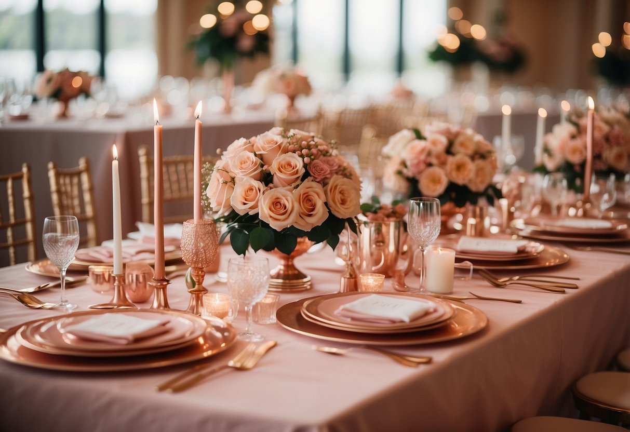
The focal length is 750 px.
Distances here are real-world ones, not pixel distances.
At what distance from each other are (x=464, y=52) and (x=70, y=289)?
8298 mm

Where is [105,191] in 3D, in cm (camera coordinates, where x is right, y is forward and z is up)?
(-111, 398, 13)

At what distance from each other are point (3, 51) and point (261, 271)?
7.15 meters

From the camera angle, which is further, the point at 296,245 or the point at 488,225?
the point at 488,225

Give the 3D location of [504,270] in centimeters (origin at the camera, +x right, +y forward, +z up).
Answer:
(50, 196, -14)

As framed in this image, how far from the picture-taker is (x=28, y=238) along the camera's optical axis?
2520 millimetres

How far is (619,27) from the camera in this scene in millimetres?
14648

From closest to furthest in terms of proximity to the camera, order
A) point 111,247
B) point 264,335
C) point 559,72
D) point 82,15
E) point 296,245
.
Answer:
point 264,335, point 296,245, point 111,247, point 82,15, point 559,72

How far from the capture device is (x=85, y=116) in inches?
188

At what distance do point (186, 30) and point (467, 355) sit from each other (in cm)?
889

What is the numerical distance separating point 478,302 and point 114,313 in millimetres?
781

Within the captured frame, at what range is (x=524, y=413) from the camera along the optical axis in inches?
62.6

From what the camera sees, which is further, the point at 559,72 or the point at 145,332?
the point at 559,72

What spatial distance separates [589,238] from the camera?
7.60 feet

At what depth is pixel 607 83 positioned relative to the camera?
12.8 metres

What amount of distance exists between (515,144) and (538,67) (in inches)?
486

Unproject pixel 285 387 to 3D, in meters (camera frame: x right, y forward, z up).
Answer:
(-0.04, 1.14, -0.26)

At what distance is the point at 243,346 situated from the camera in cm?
133

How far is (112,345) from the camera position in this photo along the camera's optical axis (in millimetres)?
1219

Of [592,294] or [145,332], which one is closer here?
[145,332]

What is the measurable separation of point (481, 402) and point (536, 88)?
1464cm

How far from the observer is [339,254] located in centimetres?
188

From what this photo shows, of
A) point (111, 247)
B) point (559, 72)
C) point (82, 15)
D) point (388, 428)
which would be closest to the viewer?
point (388, 428)
